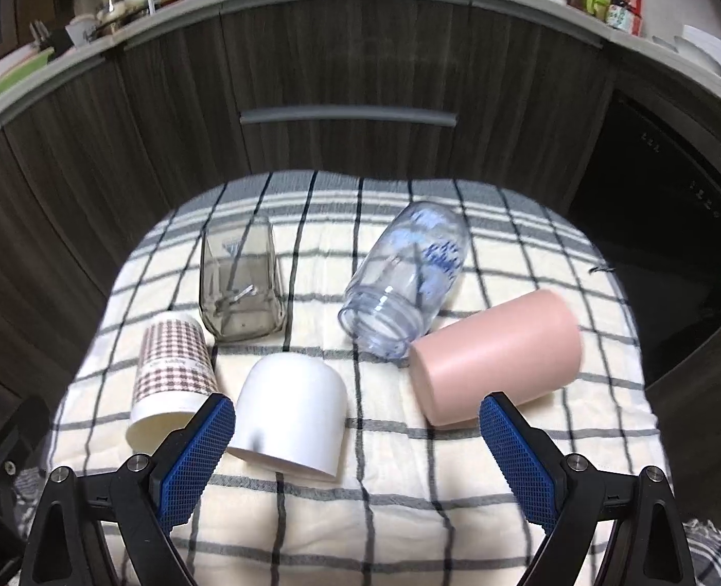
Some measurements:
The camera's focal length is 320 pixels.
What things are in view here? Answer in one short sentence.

Several cups and clear containers lie on a checked cloth in front of dark cabinets, with a black and blue gripper in the foreground.

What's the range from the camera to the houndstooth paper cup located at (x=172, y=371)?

Its depth is about 16.5 centimetres.

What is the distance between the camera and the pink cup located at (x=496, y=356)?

I'd estimate 17.2 centimetres.

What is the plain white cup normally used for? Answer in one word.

Drinking

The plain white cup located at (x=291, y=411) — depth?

It's roughly 15.3 centimetres from the lens.

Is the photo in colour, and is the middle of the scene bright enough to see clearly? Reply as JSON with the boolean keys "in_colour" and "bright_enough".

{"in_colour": true, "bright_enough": true}

